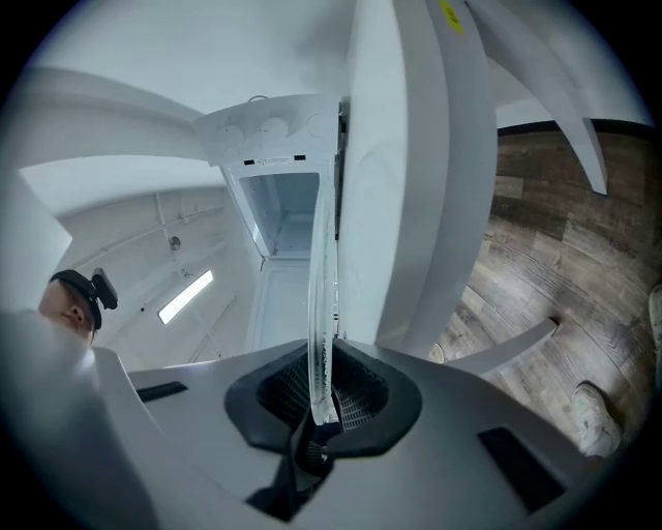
Please tell me the depth of pixel (252, 334) as seen from the camera. Roughly is fine.
Answer:
0.39 m
is the camera less than 0.059 m away from pixel (391, 295)
Return a boolean.
Answer:
false
Depth reading at pixel (412, 268)? Roughly is fine.
Answer:
0.08 m
What distance is pixel (437, 194) from the camera at? Roughly is fine.
Answer:
0.06 m
Which of these is closer to the viewer: pixel (194, 271) or pixel (241, 182)?
Answer:
pixel (241, 182)
Estimate the distance from the camera to pixel (198, 229). Roughly is fine.
Answer:
2.47 m
How far is pixel (391, 295) to pixel (198, 229)? Roughly is fine.
Answer:
3.63 m
If I drew a straight line from pixel (241, 182) to pixel (412, 268), how long would it be? Roughly is fine.
Answer:
0.37 m
